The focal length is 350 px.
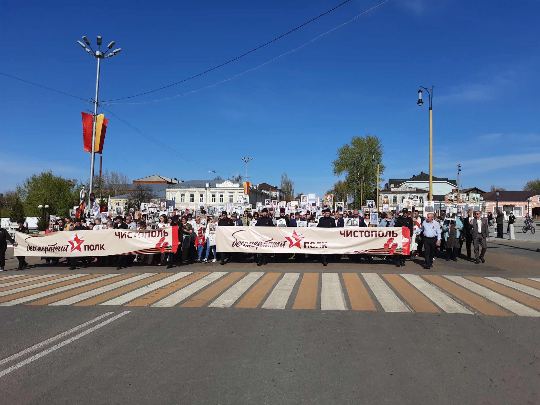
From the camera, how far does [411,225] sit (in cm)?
1249

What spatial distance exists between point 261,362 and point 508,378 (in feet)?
9.19

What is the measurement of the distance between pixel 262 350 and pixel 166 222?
1120 centimetres

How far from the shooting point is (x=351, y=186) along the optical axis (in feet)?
241

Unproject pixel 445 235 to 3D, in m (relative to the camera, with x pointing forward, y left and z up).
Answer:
(14.04, -7.13, -1.33)

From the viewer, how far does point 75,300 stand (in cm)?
747

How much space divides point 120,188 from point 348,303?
2759 inches

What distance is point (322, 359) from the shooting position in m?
4.38

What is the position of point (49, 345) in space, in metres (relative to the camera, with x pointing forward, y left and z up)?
(4.90, 3.12, -2.02)

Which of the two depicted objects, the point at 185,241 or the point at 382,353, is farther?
the point at 185,241

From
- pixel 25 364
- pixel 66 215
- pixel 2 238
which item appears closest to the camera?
pixel 25 364

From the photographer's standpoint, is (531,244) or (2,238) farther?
(531,244)

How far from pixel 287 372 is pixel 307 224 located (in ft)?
36.9

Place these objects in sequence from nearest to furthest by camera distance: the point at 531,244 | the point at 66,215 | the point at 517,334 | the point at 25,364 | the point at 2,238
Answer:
the point at 25,364, the point at 517,334, the point at 2,238, the point at 531,244, the point at 66,215

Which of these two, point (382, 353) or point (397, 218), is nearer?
point (382, 353)

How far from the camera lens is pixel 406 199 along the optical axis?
78.8ft

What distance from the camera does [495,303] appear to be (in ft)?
22.7

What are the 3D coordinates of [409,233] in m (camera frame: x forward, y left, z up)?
(12.21, -4.90, -1.08)

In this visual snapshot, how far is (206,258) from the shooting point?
13.5 metres

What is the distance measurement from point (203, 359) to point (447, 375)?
9.51 feet

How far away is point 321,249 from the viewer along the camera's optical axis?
12.4 meters

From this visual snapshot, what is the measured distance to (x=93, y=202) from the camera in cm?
2114

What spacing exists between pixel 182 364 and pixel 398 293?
5384 millimetres
